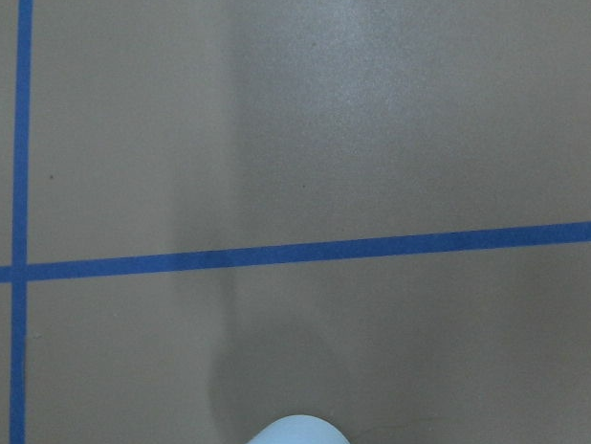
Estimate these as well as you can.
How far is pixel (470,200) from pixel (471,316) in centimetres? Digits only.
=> 6.0
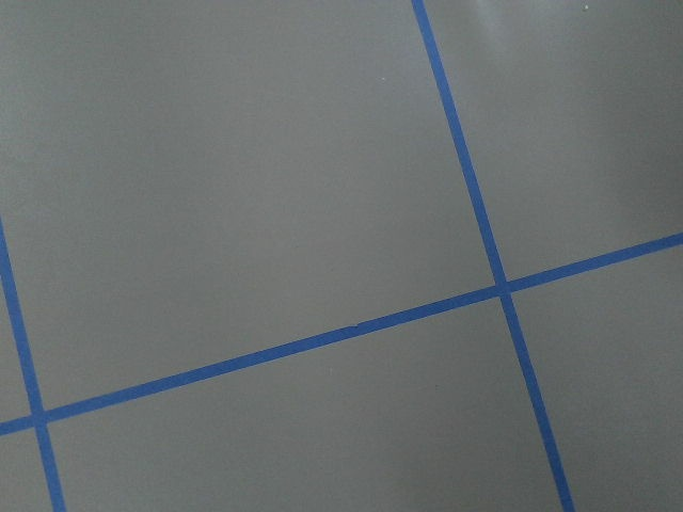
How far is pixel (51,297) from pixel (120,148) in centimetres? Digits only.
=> 13.9
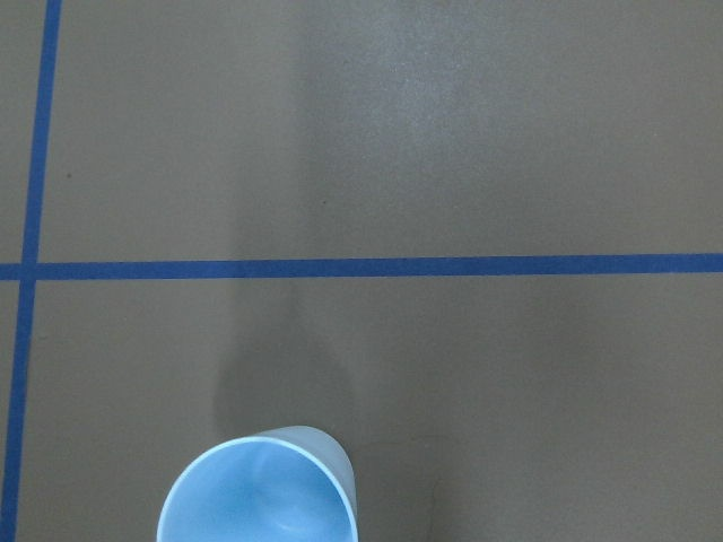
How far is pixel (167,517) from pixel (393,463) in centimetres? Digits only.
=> 11.3
